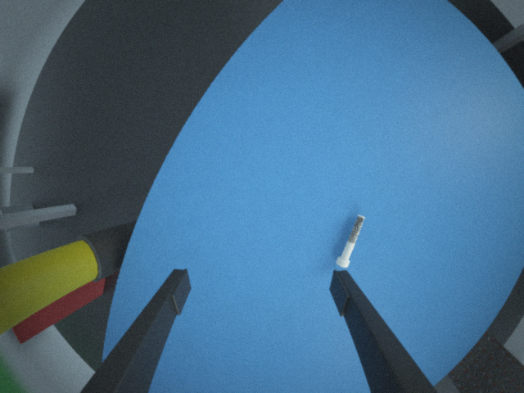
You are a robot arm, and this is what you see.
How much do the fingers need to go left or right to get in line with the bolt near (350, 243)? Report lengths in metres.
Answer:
The side offset from the fingertips to the bolt near (350, 243) works out to 0.102 m right.
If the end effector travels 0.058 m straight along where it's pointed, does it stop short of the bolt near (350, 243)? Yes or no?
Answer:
Yes.
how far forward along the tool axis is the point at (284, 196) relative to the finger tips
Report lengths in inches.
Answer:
The axial distance from the jaws to the point at (284, 196) is 5.2 in.
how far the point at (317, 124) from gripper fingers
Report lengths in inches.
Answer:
The distance separating the point at (317, 124) from the fingertips is 7.3 in.
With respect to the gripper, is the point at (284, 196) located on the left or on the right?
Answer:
Compared with the jaws, the point at (284, 196) is off to the right.
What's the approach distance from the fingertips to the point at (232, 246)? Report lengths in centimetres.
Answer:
To be level with the point at (232, 246), the gripper must still advance 12.7 cm.
